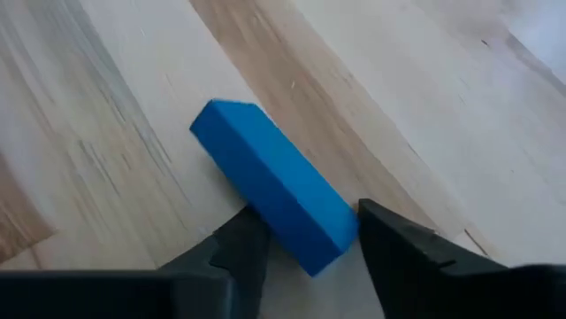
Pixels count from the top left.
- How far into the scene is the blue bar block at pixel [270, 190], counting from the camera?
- 83 millimeters.
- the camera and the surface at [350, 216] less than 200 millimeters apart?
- Yep.
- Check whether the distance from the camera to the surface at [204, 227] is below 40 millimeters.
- Nope.
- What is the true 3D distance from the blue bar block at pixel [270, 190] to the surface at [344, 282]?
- 44 millimeters.
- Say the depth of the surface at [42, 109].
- 104 millimeters.
